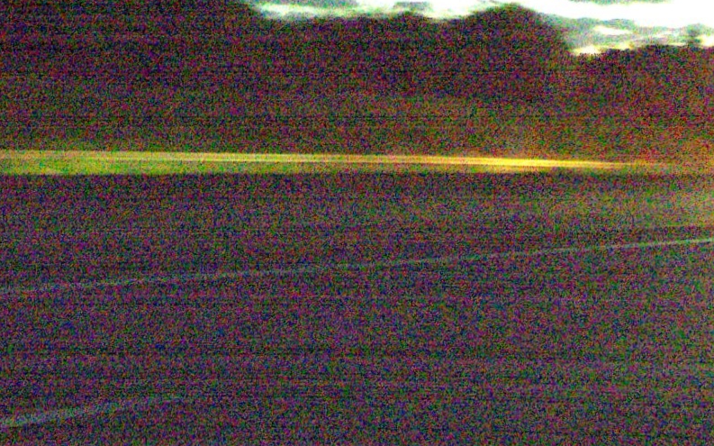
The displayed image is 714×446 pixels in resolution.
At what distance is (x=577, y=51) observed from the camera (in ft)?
207

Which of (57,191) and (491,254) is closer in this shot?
(57,191)

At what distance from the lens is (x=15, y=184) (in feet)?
34.7

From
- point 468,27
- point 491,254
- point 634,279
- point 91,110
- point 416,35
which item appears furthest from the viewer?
point 468,27

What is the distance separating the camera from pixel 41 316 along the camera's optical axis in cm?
694

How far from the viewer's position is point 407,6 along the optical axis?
2335 inches

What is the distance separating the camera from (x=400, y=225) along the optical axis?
13.5 meters

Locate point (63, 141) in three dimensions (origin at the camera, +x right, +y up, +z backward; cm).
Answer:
(-1130, 299, -3294)

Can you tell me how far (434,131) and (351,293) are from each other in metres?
39.5

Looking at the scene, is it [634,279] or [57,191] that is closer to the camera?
[57,191]

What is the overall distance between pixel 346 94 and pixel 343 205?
120 ft

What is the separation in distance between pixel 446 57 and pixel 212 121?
72.1 feet

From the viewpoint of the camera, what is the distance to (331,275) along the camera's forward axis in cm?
1005

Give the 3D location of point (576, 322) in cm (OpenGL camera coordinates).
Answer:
(182, -80, -830)

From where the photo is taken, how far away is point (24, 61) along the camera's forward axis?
40.9 meters

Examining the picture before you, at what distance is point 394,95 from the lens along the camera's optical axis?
168ft

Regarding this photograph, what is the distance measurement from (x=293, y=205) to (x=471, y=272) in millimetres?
2563

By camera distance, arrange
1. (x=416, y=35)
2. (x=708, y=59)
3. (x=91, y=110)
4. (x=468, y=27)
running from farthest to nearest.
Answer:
(x=708, y=59), (x=468, y=27), (x=416, y=35), (x=91, y=110)

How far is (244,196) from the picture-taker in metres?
11.5

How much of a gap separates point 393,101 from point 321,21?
9.34 m

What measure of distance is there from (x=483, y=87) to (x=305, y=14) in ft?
39.6

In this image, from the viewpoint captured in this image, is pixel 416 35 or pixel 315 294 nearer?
pixel 315 294

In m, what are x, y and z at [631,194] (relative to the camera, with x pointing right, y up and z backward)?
(4.95, 0.56, -17.88)
